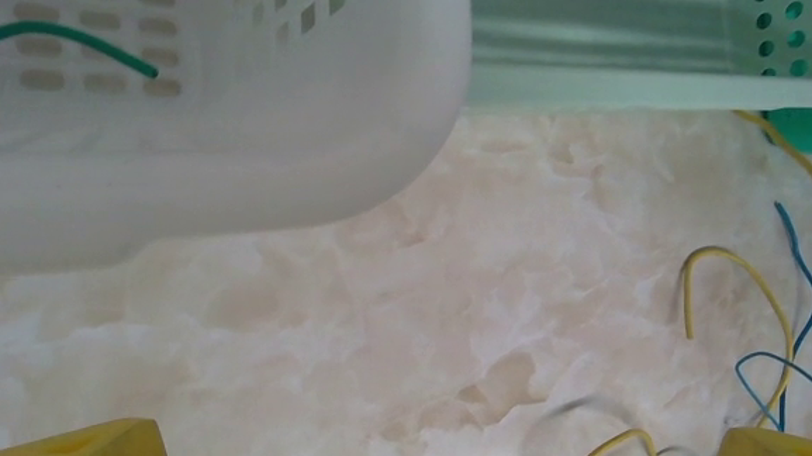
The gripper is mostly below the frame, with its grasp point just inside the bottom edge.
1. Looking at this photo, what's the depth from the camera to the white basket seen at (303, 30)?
Around 13.8 cm.
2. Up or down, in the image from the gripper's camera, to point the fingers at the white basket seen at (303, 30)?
Up.
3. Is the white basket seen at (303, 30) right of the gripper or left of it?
Left.
